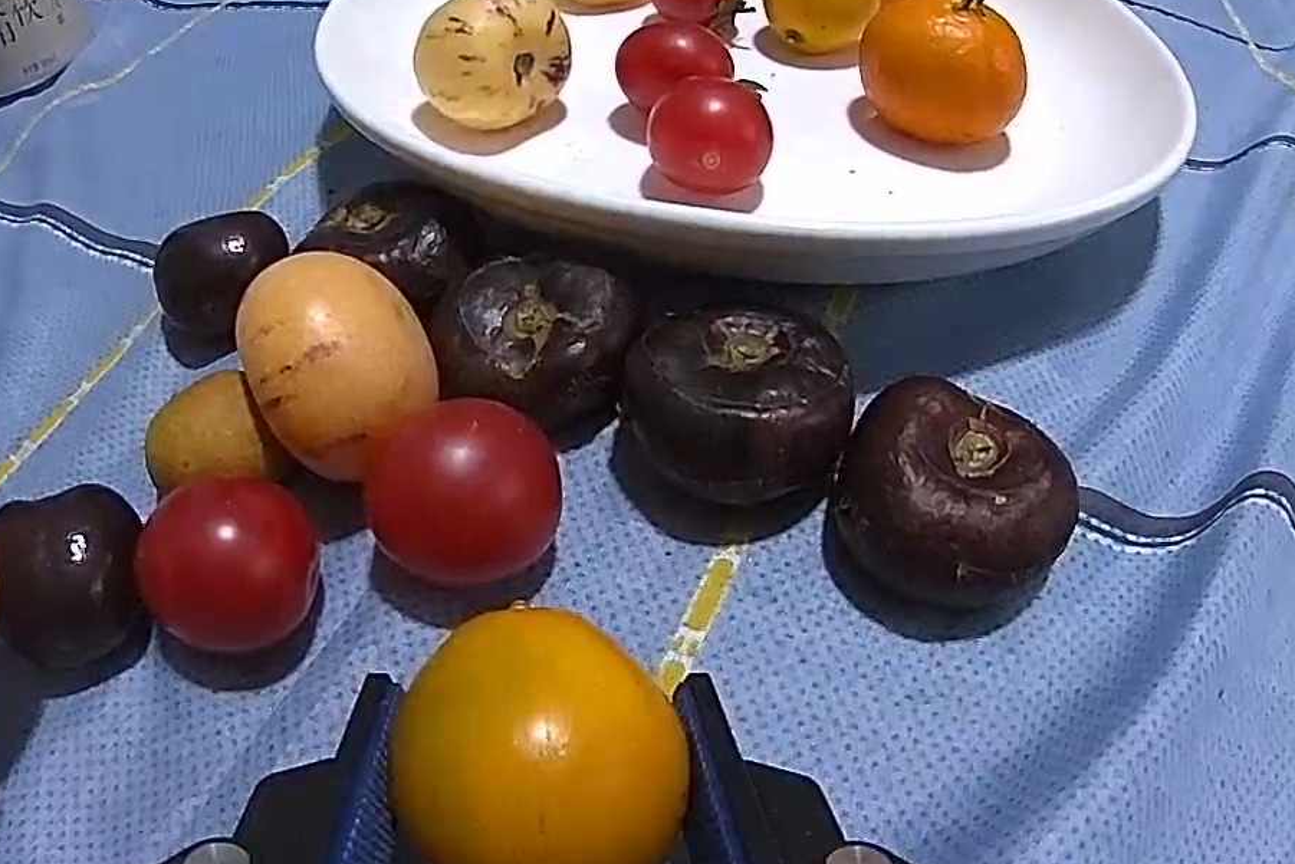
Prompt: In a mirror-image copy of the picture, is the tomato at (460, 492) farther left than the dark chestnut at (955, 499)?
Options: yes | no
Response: no

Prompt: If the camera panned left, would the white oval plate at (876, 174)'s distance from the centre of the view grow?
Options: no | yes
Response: yes

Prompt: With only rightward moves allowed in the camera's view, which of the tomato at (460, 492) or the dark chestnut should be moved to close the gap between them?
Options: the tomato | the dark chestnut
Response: the tomato

